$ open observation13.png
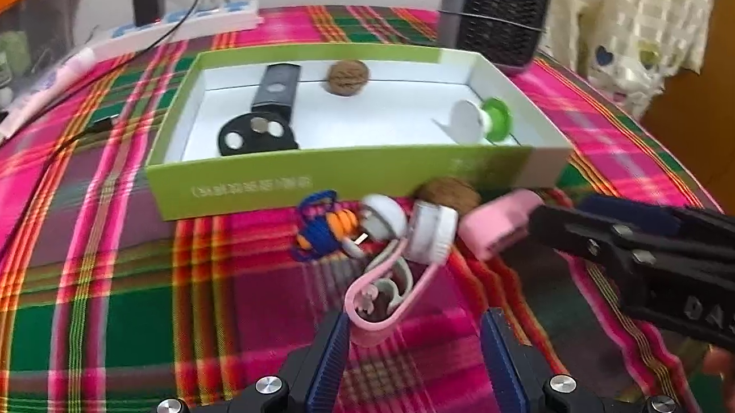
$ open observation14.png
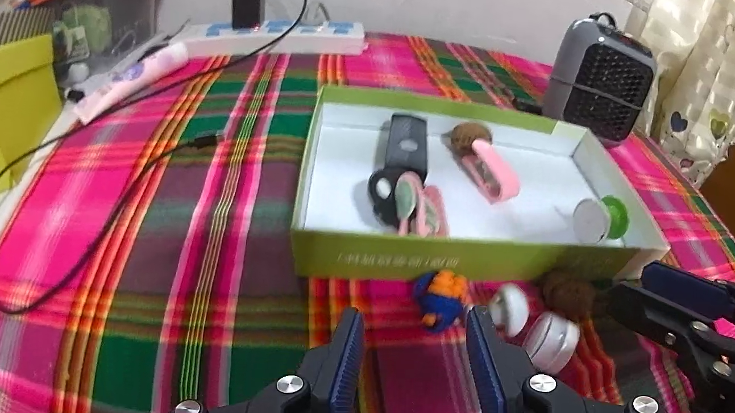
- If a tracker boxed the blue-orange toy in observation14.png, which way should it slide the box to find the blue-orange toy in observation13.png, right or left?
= left
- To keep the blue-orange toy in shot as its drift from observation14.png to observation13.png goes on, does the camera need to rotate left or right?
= left
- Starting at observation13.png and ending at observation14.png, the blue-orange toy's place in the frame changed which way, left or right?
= right
